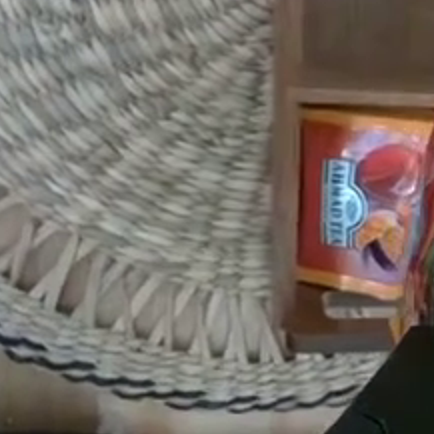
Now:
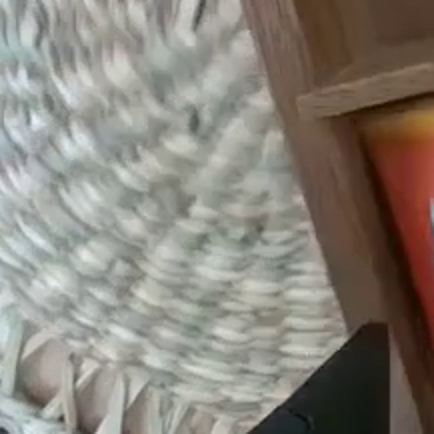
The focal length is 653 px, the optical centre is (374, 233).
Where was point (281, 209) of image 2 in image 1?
[239, 123]
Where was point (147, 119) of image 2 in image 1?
[159, 46]
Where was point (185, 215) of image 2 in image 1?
[167, 118]
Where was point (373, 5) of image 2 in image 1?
[330, 8]
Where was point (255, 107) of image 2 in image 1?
[240, 53]
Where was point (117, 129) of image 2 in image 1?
[132, 49]
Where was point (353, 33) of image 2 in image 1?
[316, 22]
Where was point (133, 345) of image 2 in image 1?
[95, 212]
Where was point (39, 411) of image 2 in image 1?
out of view
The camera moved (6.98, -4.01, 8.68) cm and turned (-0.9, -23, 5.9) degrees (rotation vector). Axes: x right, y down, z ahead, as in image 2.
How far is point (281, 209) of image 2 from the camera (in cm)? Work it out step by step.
Match in image 1: (239, 123)
Lens distortion: small
Without the rotation = (239, 123) rotated by (0.9, 23, -5.9) degrees = (493, 114)
Shift in x = 493 − 281 = 212 px
Pixels from centre = 493 − 374 = 119 px
Depth = (focal length × move right − pixels from centre × move ahead) ÷ shift = (653 × 6.98 − 119 × 8.68) ÷ 212 = (4557.94 − 1032.92) ÷ 212 = 3525.02 ÷ 212 = 16.6 cm
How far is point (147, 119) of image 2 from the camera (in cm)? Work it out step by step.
Match in image 1: (159, 46)
Lens distortion: small
Without the rotation = (159, 46) rotated by (0.9, 23, -5.9) degrees = (410, 54)
Shift in x = 410 − 147 = 263 px
Pixels from centre = 410 − 374 = 36 px
Depth = (focal length × move right − pixels from centre × move ahead) ÷ shift = (653 × 6.98 − 36 × 8.68) ÷ 263 = (4557.94 − 312.48) ÷ 263 = 4245.46 ÷ 263 = 16.1 cm
